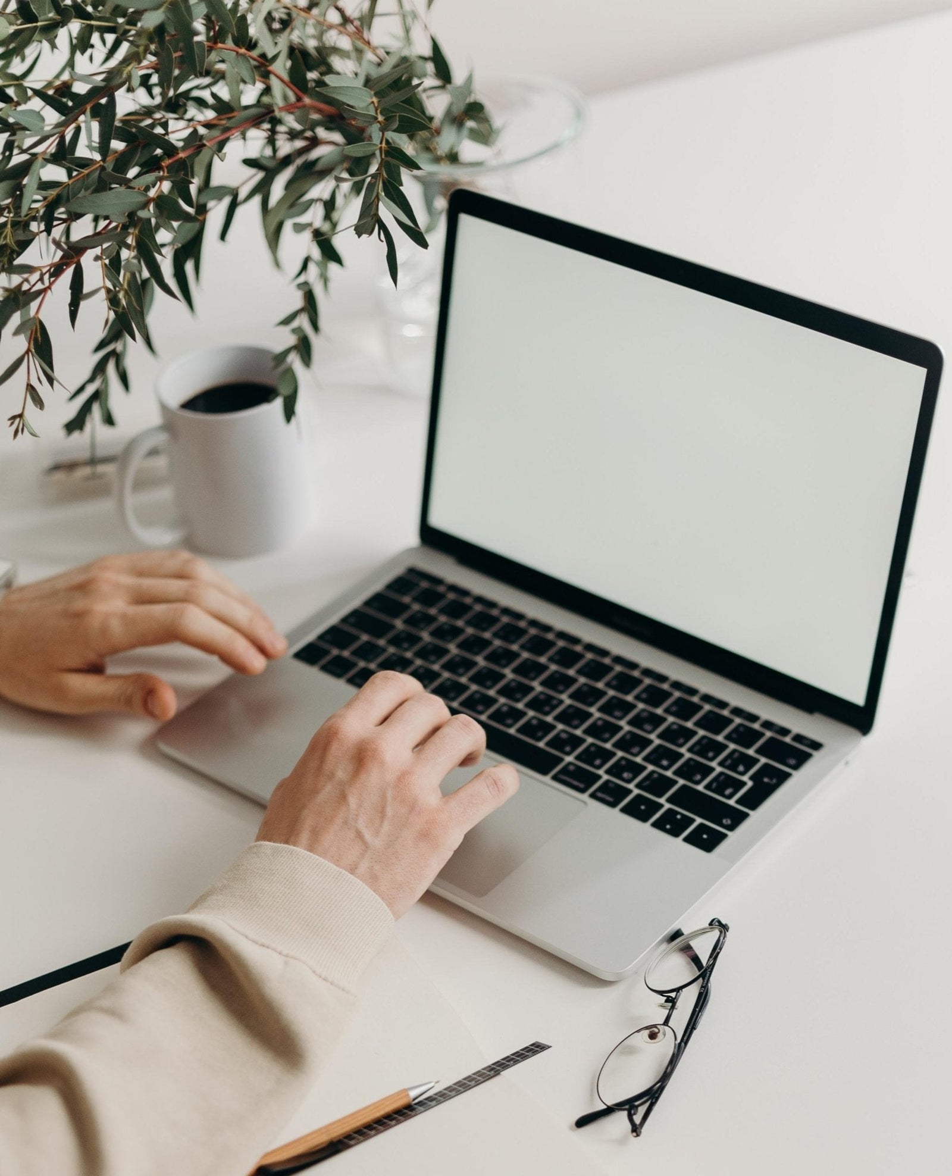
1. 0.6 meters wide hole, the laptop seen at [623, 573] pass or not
Yes.
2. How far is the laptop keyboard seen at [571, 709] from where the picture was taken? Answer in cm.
Approximately 110.5 centimeters.
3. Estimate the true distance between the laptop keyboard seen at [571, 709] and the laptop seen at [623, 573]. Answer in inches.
Approximately 3.5 inches.
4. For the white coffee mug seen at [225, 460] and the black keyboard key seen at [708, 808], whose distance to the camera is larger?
The white coffee mug.
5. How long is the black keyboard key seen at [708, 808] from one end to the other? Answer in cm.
Approximately 3.9 centimeters.
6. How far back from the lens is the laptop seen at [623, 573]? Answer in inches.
Approximately 44.9 inches.
